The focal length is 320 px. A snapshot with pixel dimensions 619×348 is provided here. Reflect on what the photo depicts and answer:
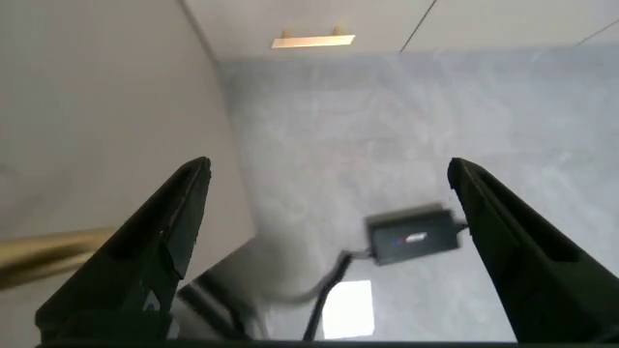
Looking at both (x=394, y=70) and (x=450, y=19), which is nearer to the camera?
(x=450, y=19)

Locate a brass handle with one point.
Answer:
(48,256)

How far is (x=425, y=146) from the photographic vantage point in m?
0.782

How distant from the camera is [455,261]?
2.442ft

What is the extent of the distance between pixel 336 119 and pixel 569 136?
1.953 ft

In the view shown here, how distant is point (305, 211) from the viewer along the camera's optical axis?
76.2 centimetres

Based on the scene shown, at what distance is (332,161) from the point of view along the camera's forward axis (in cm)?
77.3

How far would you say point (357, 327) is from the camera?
28.67 inches

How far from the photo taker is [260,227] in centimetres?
75.5

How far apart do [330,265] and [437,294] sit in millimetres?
261

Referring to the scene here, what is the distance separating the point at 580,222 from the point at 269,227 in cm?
77.5

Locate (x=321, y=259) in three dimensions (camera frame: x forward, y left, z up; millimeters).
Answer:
(752, -32, -207)

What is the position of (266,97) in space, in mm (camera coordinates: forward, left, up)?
(741, 98, 178)

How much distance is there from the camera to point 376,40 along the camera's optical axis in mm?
612

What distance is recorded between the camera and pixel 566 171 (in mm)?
789

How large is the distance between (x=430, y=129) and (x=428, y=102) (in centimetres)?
6.5
